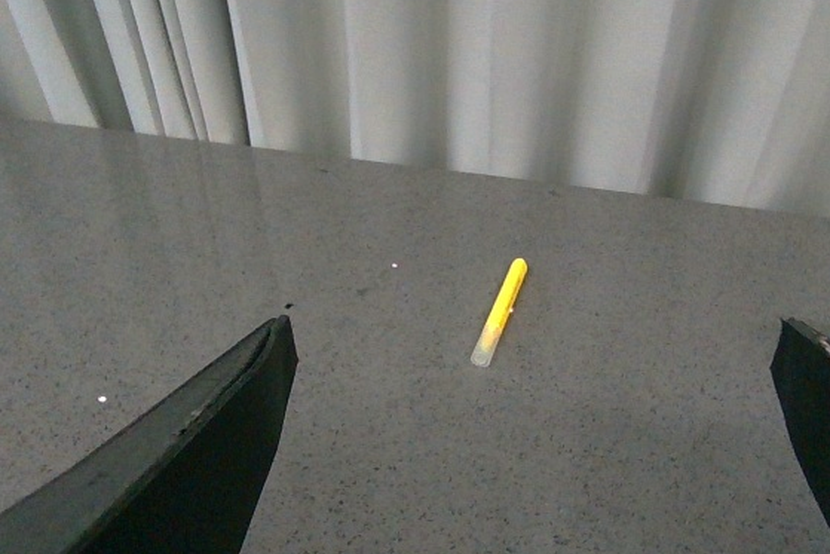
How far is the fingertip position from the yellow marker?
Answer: Approx. 39.9 centimetres
